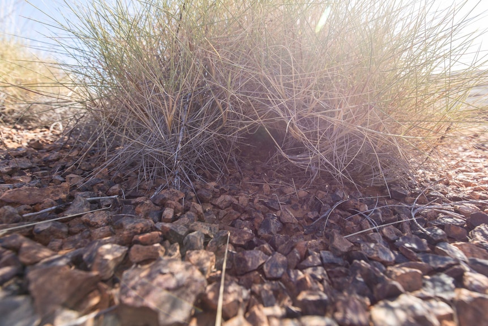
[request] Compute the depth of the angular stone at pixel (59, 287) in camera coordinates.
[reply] I'd estimate 20.5 centimeters.
